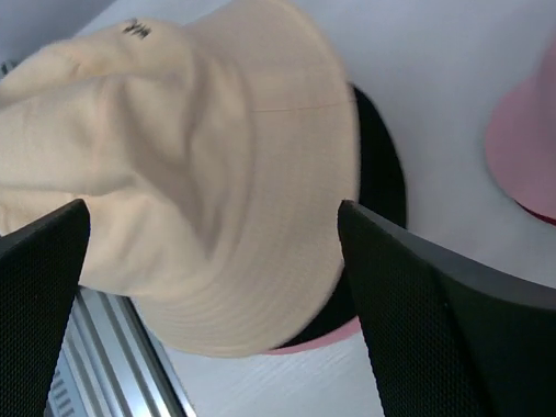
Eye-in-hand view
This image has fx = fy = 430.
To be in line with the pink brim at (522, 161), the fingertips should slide 27.4 cm to the right.
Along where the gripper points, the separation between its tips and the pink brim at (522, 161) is 15.6 cm.
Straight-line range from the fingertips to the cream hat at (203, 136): 9.2 cm.
